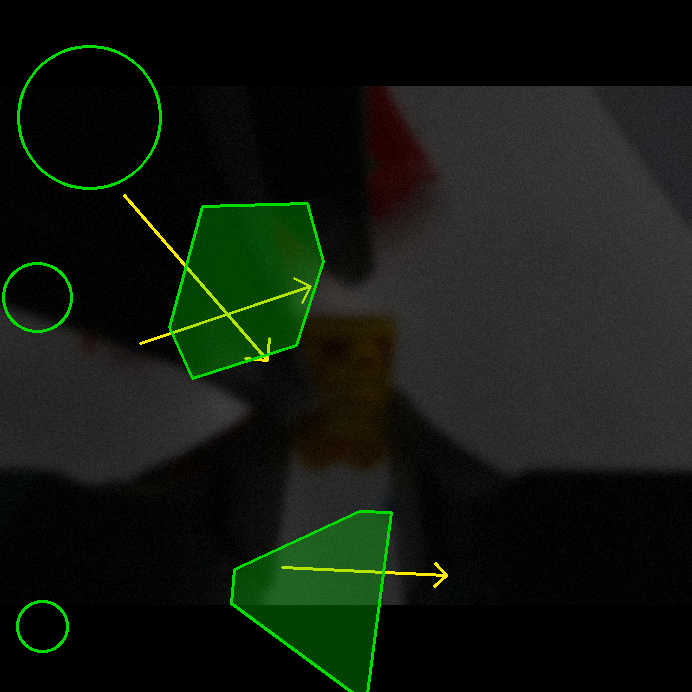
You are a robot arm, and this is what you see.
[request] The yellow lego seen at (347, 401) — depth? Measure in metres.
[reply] around 0.121 m
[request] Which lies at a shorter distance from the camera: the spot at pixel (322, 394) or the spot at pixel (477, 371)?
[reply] the spot at pixel (322, 394)
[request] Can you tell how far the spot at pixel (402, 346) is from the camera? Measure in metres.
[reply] around 0.390 m
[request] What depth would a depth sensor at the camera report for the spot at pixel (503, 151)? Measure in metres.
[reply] around 0.421 m
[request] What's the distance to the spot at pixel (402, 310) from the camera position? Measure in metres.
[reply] around 0.396 m
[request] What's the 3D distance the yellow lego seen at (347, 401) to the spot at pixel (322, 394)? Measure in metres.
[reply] around 0.008 m
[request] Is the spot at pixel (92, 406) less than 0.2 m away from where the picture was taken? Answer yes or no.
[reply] no
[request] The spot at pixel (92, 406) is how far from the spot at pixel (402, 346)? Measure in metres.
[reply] around 0.293 m
